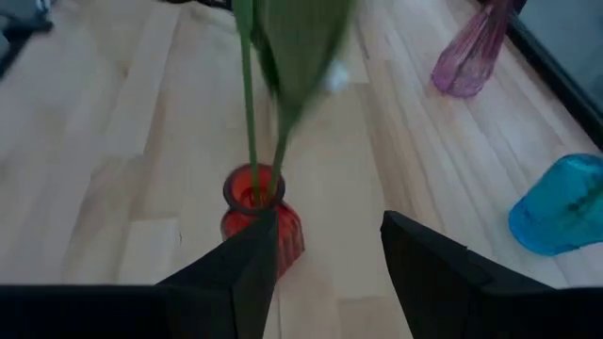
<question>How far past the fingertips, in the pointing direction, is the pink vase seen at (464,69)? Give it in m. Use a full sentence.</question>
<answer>Only counting the approach direction, the pink vase seen at (464,69) is forward of the fingertip plane by 0.301 m.</answer>
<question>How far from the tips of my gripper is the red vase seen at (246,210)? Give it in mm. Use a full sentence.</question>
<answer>Right now, the red vase seen at (246,210) is 90 mm from the gripper tips.</answer>
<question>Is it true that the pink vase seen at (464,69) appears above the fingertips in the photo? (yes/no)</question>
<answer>Yes.</answer>
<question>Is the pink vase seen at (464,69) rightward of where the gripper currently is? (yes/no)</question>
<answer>Yes.</answer>
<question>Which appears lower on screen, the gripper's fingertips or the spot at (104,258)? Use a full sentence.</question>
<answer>In the image, the spot at (104,258) appears lower than the gripper's fingertips.</answer>
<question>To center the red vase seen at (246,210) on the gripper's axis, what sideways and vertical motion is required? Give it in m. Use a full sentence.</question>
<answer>To line the gripper up with the red vase seen at (246,210) in its own frame, it should move 0.046 m to the left and 0.033 m down.</answer>
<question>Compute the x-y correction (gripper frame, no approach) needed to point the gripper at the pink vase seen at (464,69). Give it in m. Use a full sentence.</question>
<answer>The in-plane displacement from the gripper axis to the pink vase seen at (464,69) amounts to 0.186 m to the right and 0.041 m up.</answer>
